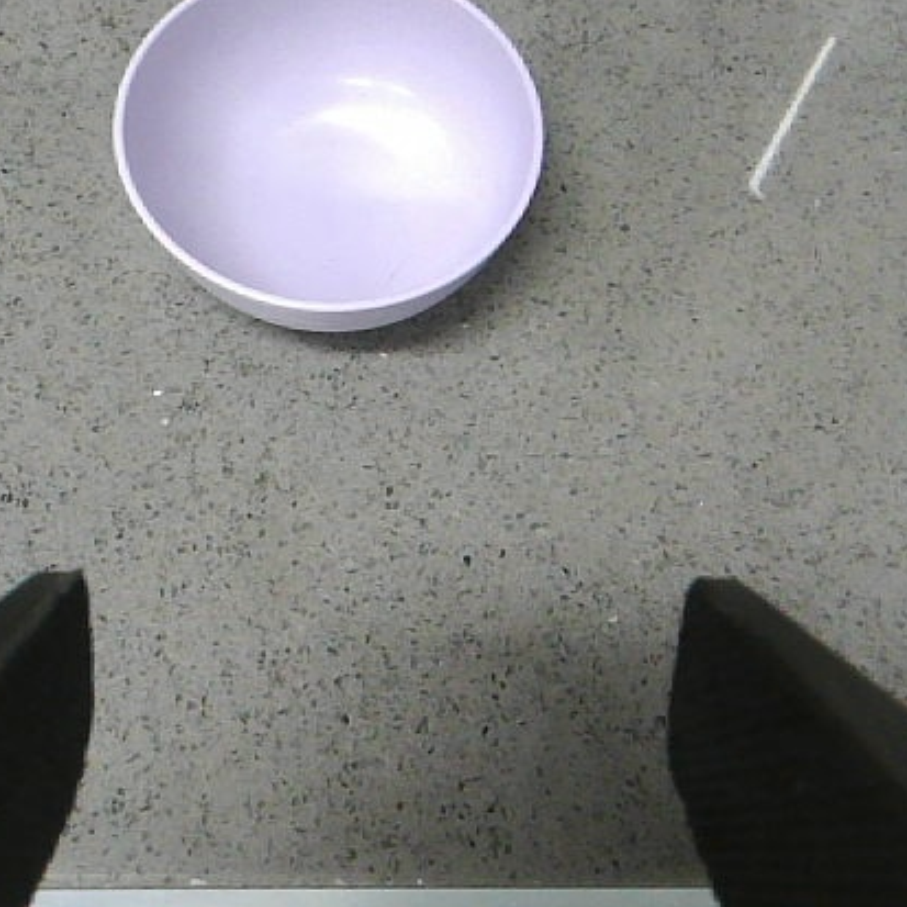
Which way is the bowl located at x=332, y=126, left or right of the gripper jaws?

Confirmed: left.

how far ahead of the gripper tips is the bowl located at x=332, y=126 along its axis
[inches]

11.7 inches more.

